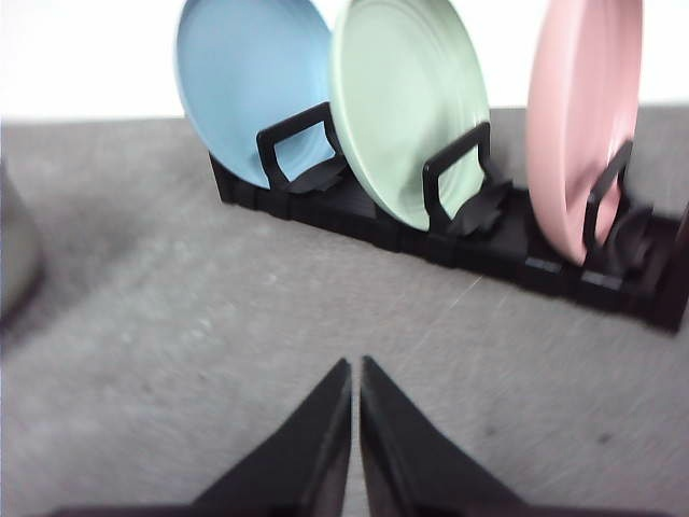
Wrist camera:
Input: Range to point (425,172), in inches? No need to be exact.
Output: 14
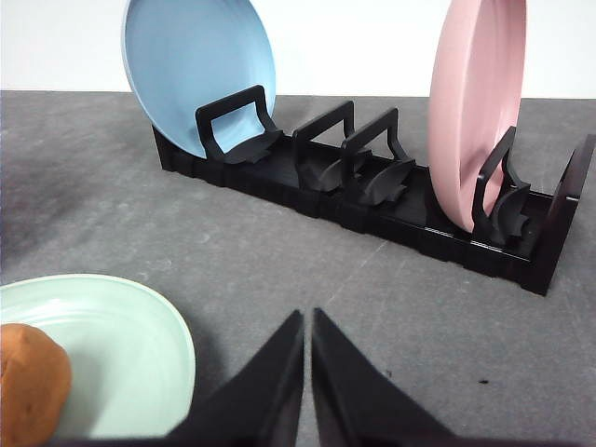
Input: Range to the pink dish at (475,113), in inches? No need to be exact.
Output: 14
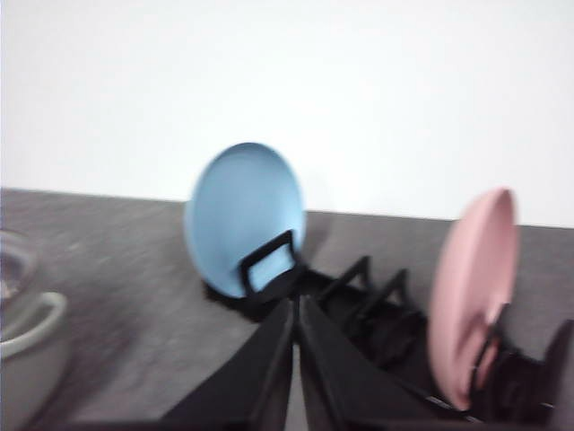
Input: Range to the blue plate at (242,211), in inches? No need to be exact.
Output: 22
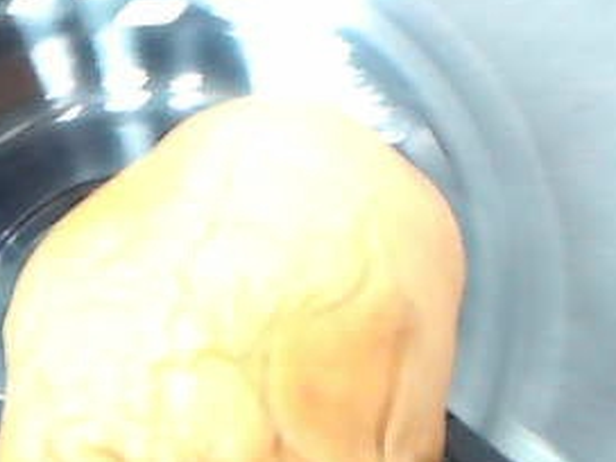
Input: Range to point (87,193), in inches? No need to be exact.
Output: 15
